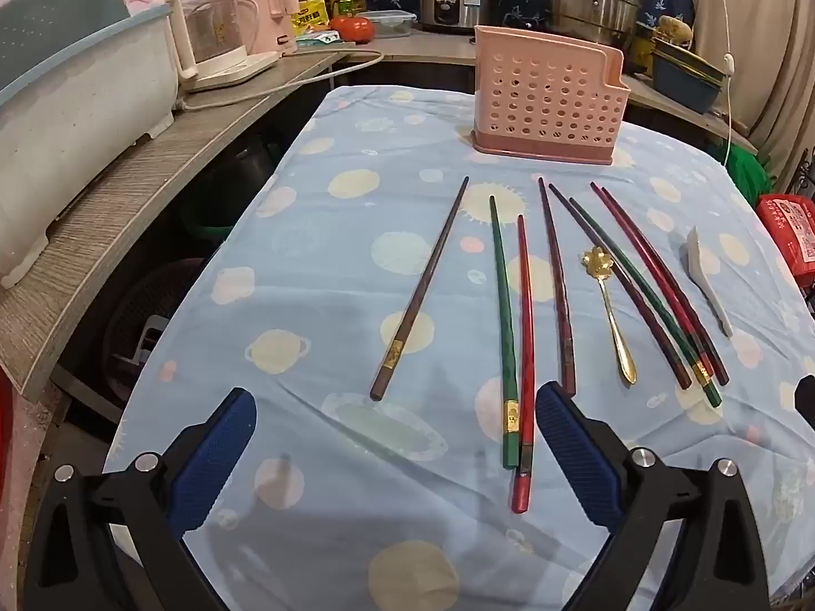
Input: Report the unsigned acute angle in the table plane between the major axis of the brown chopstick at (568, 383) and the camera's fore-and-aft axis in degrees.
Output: 12
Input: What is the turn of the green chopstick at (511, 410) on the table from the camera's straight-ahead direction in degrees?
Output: 4
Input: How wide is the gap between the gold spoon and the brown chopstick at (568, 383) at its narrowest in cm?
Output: 1.8
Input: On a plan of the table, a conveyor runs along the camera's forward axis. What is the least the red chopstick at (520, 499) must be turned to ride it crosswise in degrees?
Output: 85
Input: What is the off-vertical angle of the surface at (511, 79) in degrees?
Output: 0
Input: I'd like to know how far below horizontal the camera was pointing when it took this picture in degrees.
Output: 53
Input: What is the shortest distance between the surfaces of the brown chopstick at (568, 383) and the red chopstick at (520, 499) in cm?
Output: 1.8
